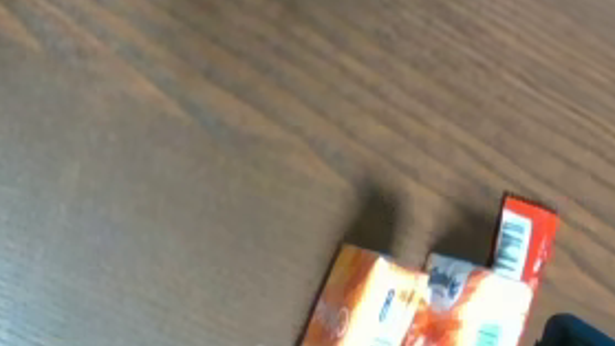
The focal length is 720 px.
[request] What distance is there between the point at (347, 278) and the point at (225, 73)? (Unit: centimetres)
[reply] 10.8 centimetres
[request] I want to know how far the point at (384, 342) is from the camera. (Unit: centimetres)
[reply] 30.3 centimetres
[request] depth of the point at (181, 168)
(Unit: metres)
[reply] 0.328 metres
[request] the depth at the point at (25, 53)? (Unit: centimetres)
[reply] 30.4 centimetres
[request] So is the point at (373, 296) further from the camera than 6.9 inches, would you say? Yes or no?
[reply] yes
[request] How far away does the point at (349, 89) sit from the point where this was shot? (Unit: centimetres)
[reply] 35.1 centimetres
